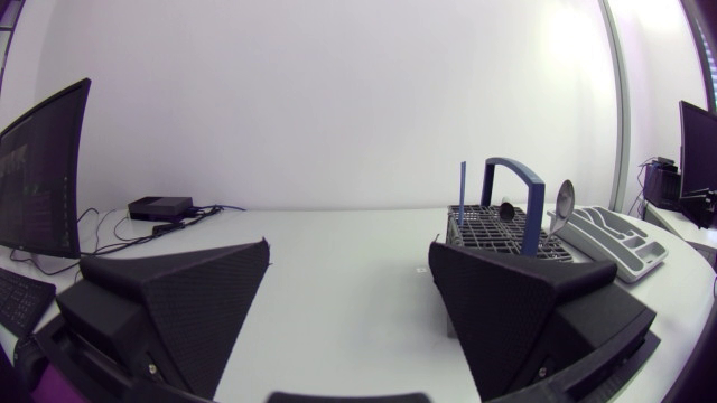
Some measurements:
From the camera's point of view, how much farther is the spot at pixel (326, 55) than the spot at pixel (354, 325)? Give it in meters. Round it. -> approx. 0.40 m
The spot at pixel (344, 128) from the spot at pixel (326, 55), distance? Give it in meters. Round it. -> approx. 0.24 m
Is the separation between the spot at pixel (510, 144) and the camera under 1 m? -> yes
Estimate the distance between the camera and the spot at pixel (159, 94). Give it in meters. Round it. -> approx. 0.71 m
Camera distance of the spot at pixel (189, 105)? Give it in meters. Round it. -> approx. 0.73 m
How far away from the viewer does the spot at pixel (344, 128) sit? Give it in meters. Round it. -> approx. 0.76 m
Distance from the spot at pixel (159, 94) to the spot at pixel (208, 82)? Give it in meters. Round it. -> approx. 0.23 m
